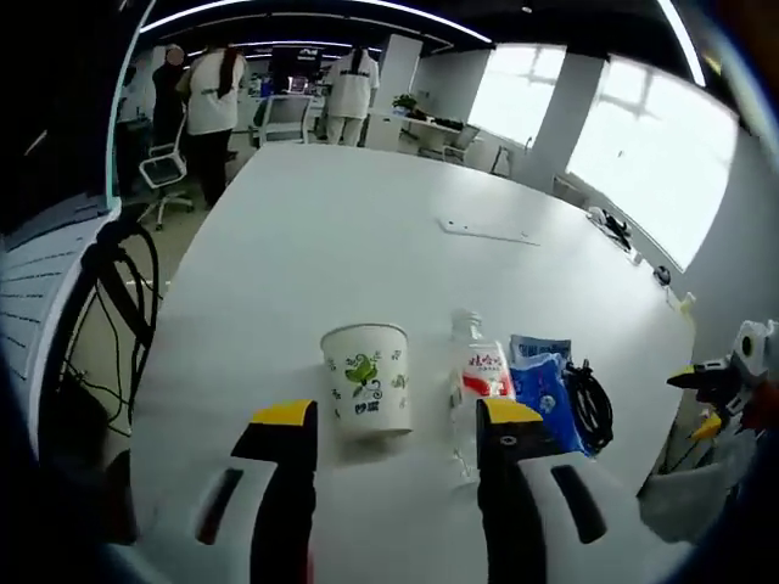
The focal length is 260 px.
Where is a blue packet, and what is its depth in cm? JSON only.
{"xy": [539, 396], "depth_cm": 21.7}
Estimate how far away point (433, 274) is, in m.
0.368
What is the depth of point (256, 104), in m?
2.999
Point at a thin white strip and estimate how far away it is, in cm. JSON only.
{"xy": [487, 231], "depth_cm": 53.3}
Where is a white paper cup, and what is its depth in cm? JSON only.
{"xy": [365, 392], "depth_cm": 16.0}
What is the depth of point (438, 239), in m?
0.450
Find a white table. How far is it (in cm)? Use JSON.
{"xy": [365, 219], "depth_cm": 44.1}
